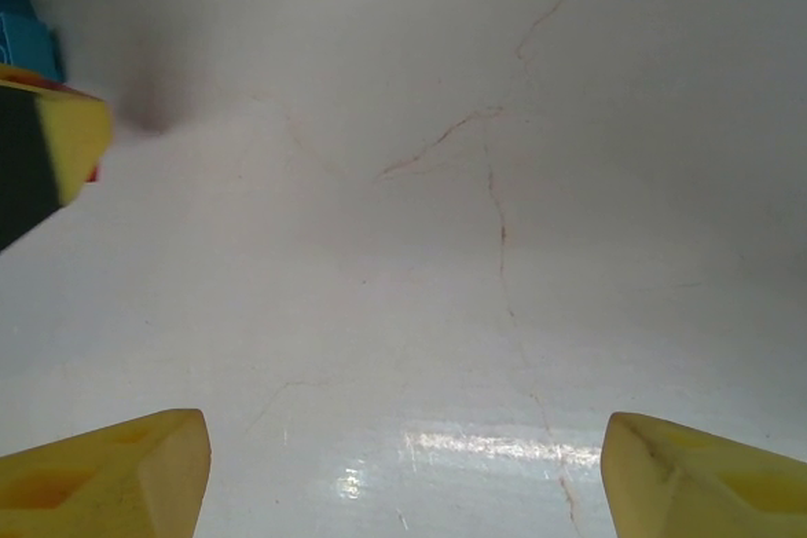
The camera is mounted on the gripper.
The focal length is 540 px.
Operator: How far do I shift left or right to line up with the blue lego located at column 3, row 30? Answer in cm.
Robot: left: 19
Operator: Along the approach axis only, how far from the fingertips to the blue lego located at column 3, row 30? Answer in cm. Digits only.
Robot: 20
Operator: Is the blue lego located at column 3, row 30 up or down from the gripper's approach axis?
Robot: up
